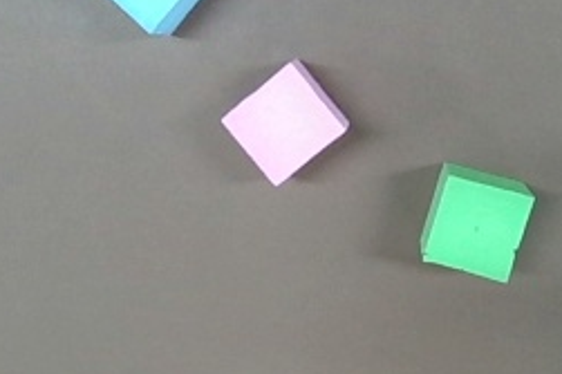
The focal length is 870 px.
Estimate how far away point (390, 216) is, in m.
0.649
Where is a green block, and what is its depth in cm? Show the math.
Location: (480, 218)
Endpoints: (429, 210), (524, 235)
Size in pixels = √((524 - 429)² + (235 - 210)²) = 98 px
Physical size ≈ 6.6 cm
Depth = focal length · physical size / size in pixels = 870 · 6.6 / 98 = 58.6 cm
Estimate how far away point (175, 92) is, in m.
0.645
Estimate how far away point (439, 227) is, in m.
0.586
